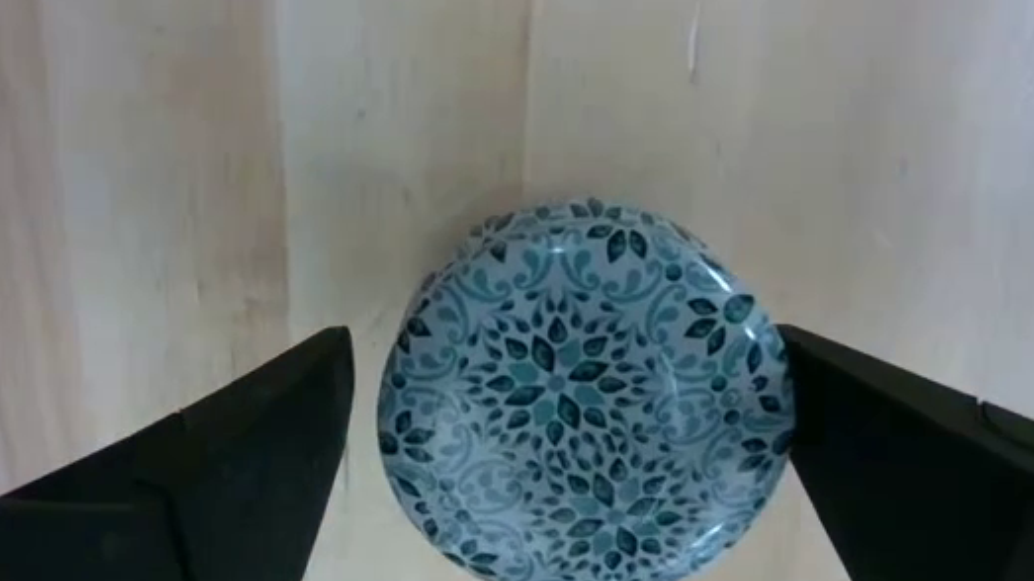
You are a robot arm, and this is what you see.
Not the length, the width: how wide is the blue-and-white patterned pot near (588,386)?

approx. 5.7 cm

What's the camera's distance to the blue-and-white patterned pot near (588,386)?

approx. 8.7 cm

